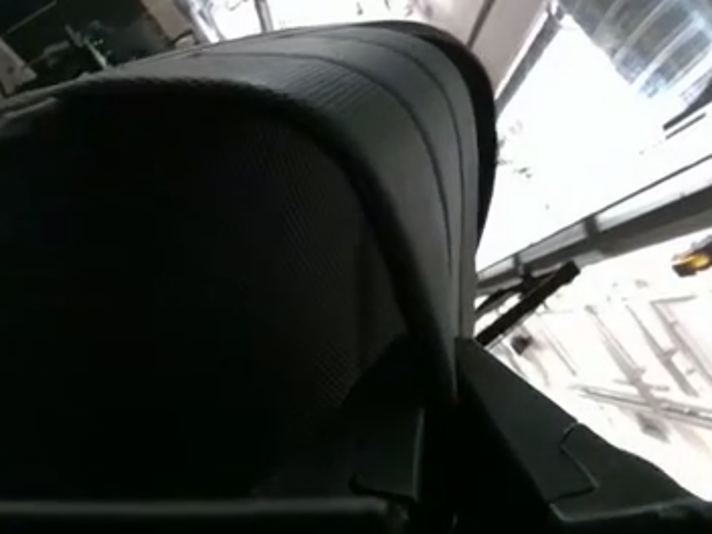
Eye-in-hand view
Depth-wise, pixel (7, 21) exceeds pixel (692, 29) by one hundred ninety-five centimetres.
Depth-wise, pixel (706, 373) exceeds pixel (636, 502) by three hundred fifty-one centimetres.
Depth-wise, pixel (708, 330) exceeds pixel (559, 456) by three hundred thirty-eight centimetres.
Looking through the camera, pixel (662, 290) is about three hundred sixty centimetres away.
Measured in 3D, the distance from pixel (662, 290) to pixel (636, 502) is three hundred ninety-three centimetres.
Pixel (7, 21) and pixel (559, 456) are five hundred five centimetres apart.
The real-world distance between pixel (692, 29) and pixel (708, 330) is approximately one hundred seventy-eight centimetres.
